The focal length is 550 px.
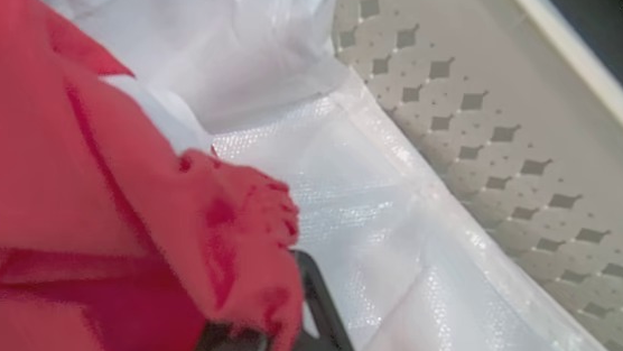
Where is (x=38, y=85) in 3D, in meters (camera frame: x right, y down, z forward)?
(-0.046, -0.015, 0.090)

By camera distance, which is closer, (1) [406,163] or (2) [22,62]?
(2) [22,62]

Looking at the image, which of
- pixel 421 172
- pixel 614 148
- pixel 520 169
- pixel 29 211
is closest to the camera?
pixel 29 211

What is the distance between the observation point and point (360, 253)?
173 mm

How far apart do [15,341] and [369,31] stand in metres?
0.121

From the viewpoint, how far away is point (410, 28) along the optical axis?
15.2 cm

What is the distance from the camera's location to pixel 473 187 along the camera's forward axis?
174 millimetres

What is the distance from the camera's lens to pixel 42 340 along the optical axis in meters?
0.097

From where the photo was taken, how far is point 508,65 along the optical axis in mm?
142

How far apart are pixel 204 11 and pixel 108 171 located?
5.8cm

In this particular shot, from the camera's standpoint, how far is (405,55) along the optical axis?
0.527 ft

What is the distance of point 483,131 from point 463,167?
0.054ft

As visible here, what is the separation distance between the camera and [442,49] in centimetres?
15.1

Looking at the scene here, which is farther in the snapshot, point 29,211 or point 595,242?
point 595,242

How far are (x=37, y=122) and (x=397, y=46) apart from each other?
103mm

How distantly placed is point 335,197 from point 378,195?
0.014 metres

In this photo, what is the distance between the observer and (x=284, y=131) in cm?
17.5

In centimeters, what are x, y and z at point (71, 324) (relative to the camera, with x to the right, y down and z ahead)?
(-4.6, 2.9, 9.9)

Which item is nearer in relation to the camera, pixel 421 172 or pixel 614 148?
pixel 614 148

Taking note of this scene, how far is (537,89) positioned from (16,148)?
118 millimetres

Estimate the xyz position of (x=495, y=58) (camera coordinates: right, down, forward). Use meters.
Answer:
(0.046, -0.029, 0.143)

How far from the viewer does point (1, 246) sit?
8.9cm

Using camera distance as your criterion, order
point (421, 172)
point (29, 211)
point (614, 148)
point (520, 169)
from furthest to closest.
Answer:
point (421, 172) → point (520, 169) → point (614, 148) → point (29, 211)
